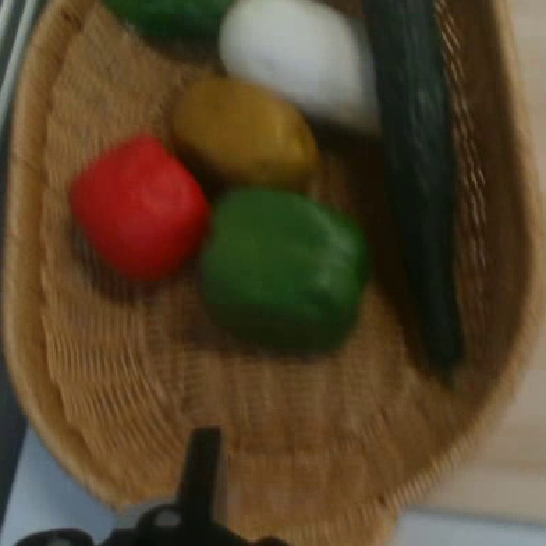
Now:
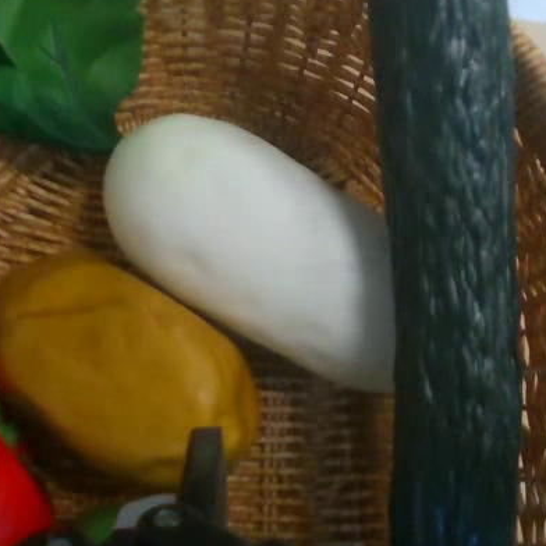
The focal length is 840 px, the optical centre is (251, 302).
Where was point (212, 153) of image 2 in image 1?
[272, 8]
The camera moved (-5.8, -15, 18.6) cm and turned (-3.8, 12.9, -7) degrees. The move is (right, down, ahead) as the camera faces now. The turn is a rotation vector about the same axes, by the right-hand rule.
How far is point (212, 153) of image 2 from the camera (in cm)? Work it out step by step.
In image 1: (272, 8)
Lens distortion: small
Without the rotation = (272, 8) rotated by (3.8, -12.9, 7) degrees = (120, -68)
Disparity in y = -68 - 153 = -221 px
Pixels from centre = -68 - 302 = -370 px
Depth = (focal length * move down - pixels from centre * move ahead) / disparity = (840 * (-15) - (-370) * 18.6) / (-221) = (-12600 - (-6882)) / (-221) = -5718 / (-221) = 25.9 cm
